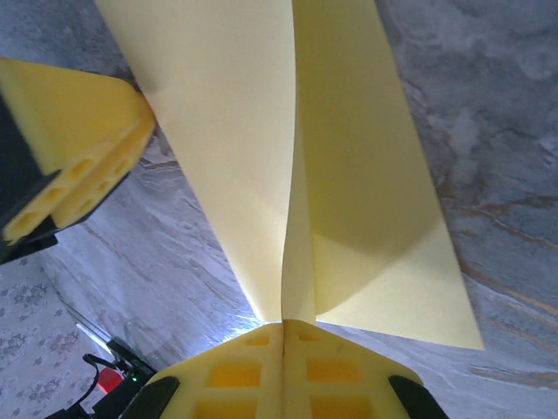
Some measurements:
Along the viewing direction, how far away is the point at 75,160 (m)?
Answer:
approximately 0.103 meters
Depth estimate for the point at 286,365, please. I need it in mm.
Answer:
approximately 67 millimeters
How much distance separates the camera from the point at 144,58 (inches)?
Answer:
approximately 5.0 inches
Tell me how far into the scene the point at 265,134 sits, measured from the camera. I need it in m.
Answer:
approximately 0.108 meters
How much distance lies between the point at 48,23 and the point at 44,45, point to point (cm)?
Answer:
approximately 1.8 centimeters
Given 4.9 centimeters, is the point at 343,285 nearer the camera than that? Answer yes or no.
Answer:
no
